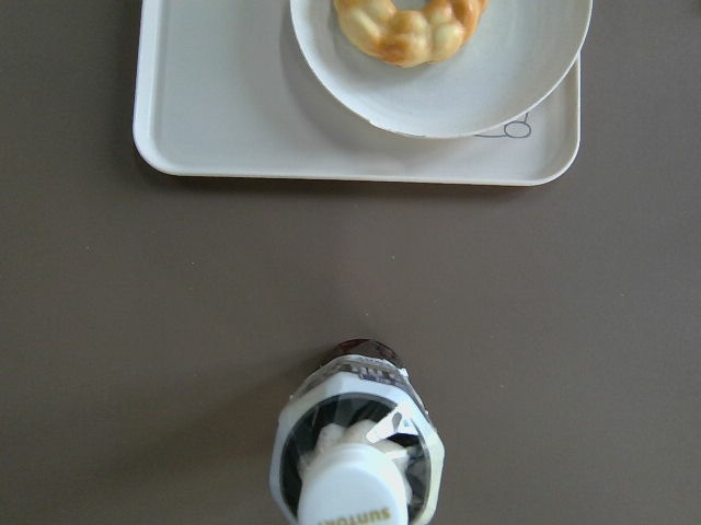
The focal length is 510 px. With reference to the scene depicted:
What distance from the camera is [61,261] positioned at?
36.2 cm

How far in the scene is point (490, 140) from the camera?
353 mm

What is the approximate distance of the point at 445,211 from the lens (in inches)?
13.86

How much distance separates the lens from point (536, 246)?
1.139 ft

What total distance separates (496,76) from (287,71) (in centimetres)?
14.8

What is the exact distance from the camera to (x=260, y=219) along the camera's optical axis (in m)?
0.36

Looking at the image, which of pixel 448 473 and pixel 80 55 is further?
pixel 80 55

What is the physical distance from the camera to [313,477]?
140mm

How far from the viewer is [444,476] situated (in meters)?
0.34

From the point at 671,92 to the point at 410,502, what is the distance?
0.34 metres

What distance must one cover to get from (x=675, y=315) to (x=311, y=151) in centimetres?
27.2

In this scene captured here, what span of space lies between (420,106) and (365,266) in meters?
0.12

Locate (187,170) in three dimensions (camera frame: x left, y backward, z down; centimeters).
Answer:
(11.5, -35.5, -6.4)

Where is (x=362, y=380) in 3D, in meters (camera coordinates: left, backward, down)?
(-0.004, -0.181, 0.043)

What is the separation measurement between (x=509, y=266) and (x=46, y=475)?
0.35 meters

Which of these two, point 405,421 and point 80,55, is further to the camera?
point 80,55

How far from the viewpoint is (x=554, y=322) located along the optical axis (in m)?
0.34

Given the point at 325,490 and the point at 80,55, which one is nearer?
the point at 325,490

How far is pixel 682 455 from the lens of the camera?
13.06 inches

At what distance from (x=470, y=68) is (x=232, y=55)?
0.17 metres

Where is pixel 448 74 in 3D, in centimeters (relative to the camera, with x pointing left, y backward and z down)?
(-6.8, -35.5, -13.1)

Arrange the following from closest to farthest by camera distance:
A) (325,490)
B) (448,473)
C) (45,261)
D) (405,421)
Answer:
(325,490) → (405,421) → (448,473) → (45,261)

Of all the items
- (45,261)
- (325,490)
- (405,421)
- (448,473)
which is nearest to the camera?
(325,490)
